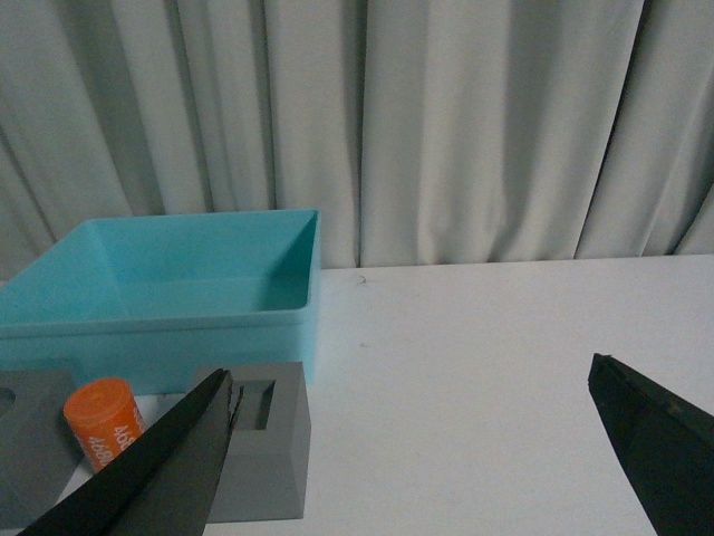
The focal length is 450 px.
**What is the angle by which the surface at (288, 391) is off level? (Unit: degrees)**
2

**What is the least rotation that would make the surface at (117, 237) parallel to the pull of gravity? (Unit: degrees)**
1

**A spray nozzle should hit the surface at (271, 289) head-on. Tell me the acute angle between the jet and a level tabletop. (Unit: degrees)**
90

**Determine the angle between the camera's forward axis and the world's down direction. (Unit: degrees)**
59

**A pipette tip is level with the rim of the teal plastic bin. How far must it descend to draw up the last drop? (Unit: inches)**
3.8

